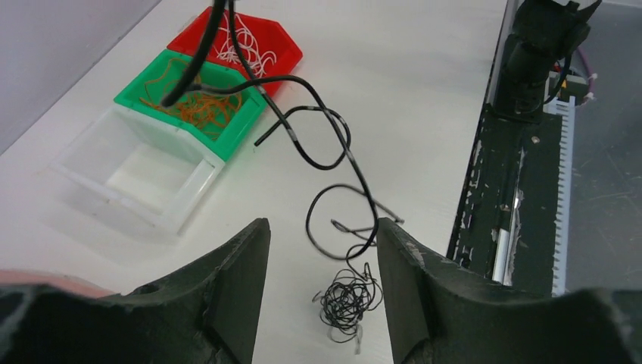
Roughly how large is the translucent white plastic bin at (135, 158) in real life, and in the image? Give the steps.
Real size ~ 18.3 cm
Edge pixels: (86, 129), (199, 199)
Apparent size = sqrt((199 - 86)**2 + (199 - 129)**2) = 133 px
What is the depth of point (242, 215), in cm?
45.2
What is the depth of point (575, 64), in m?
0.55
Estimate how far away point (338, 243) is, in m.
0.42
